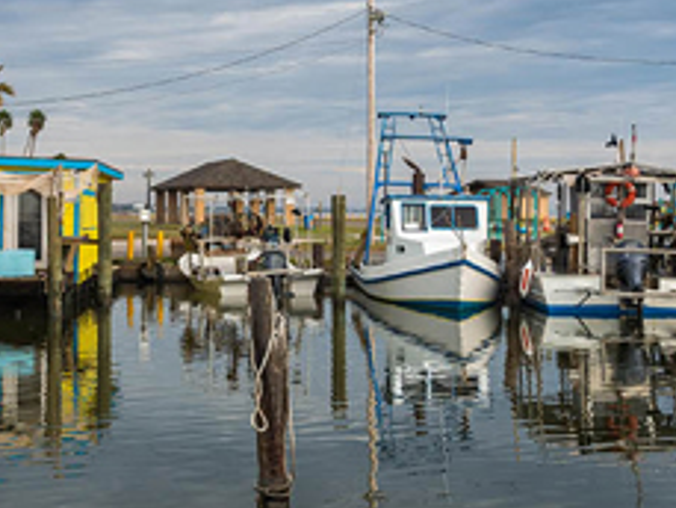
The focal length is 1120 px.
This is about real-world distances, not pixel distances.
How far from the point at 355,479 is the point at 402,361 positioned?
9283 mm

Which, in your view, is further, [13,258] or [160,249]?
[160,249]

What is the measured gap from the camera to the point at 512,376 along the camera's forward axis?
18.8 meters

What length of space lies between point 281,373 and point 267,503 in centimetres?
110

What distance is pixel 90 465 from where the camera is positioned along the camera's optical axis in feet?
37.4

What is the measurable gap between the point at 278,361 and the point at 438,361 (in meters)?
11.5

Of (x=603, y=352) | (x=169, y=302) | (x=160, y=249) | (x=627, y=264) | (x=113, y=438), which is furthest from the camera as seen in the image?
(x=160, y=249)

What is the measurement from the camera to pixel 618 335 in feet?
81.9

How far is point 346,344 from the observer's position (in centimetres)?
2312

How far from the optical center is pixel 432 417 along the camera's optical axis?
14.9 metres

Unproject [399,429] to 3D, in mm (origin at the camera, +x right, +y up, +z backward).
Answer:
(695, -2113, -14009)

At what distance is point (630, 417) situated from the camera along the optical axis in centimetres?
1515

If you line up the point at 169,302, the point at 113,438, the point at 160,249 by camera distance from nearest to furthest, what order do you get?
the point at 113,438, the point at 169,302, the point at 160,249

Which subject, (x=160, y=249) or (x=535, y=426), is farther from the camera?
(x=160, y=249)

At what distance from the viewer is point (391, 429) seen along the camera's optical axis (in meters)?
14.0

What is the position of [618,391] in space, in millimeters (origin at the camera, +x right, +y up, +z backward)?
(3995, -1970, -17329)

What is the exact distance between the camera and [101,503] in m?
9.90

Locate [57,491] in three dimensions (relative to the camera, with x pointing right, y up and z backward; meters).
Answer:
(-2.59, -2.19, -10.21)

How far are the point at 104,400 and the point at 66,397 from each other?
22.3 inches

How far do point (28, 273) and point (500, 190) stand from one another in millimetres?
18401

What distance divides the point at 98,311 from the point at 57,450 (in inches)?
653

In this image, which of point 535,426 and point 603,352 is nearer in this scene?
point 535,426

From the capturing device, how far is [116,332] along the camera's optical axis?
80.0 feet
